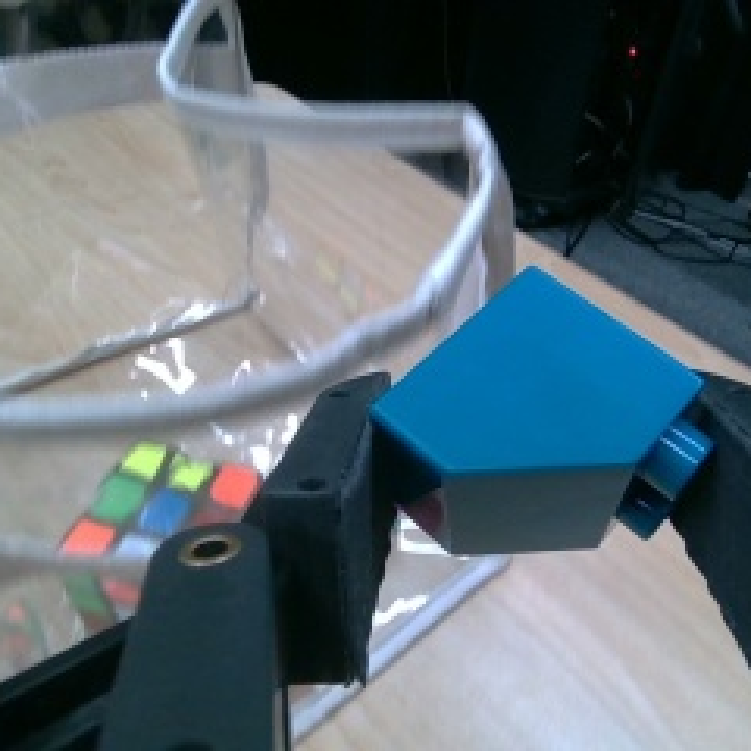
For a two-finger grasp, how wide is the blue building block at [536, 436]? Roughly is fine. ~4 centimetres.
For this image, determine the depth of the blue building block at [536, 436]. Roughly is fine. ~8 centimetres.
